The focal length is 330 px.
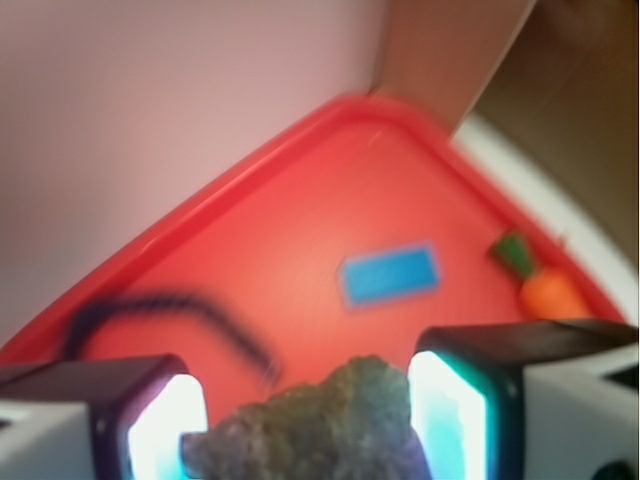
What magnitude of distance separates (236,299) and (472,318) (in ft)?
0.555

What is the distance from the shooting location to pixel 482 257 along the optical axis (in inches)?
9.29

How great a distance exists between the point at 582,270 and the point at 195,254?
0.281 metres

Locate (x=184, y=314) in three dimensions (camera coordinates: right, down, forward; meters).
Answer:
(-0.090, 0.052, 0.245)

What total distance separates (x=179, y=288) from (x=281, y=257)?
3.20 inches

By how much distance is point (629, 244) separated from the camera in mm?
223

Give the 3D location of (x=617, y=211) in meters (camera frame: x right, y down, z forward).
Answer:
(0.227, -0.024, 0.217)

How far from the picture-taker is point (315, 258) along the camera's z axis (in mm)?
248

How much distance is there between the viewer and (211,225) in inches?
10.16

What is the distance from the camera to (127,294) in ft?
0.824

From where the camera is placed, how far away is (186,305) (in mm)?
247

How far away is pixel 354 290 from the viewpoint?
23.5 cm

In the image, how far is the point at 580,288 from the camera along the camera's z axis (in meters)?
0.212

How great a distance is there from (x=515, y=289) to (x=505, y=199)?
66mm

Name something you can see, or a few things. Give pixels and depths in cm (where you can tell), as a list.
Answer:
- red tray [301, 189]: 26.4 cm
- rock [334, 424]
